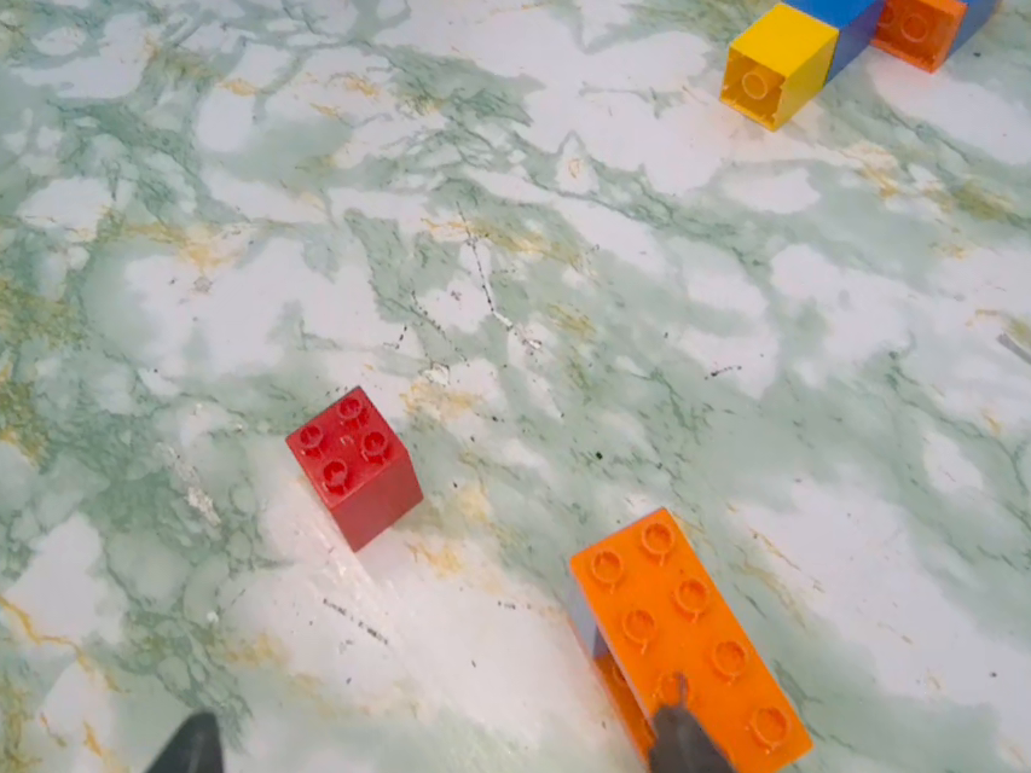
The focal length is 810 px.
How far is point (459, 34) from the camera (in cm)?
45.8
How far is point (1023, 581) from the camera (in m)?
0.265
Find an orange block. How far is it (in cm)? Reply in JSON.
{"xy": [678, 656], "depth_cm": 20.9}
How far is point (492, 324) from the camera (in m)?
0.345
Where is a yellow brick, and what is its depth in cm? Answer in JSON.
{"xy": [775, 73], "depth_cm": 37.0}
